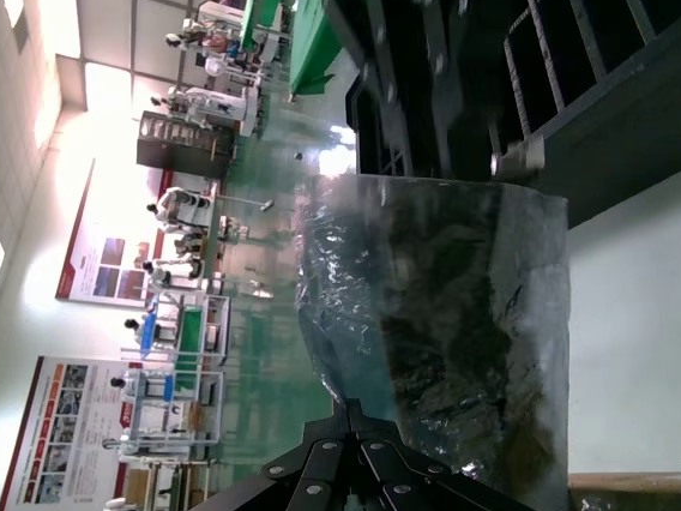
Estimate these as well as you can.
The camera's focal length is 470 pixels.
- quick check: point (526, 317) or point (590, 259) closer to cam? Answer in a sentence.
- Weighing point (526, 317) against point (590, 259) for camera distance, the nearer is point (526, 317).
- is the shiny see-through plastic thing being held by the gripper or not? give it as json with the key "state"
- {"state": "held"}
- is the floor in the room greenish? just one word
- yes
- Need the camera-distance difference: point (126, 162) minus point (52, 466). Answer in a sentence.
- The distance from the camera to point (126, 162) exceeds that to point (52, 466) by 5.7 ft.
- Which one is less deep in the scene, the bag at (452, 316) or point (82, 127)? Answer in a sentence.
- Weighing the bag at (452, 316) against point (82, 127) for camera distance, the nearer is the bag at (452, 316).
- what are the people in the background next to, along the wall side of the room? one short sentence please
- they're next to work tables and frames set up near the wall posters.
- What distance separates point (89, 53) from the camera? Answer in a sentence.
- Point (89, 53) sits 23.7 ft from the camera.
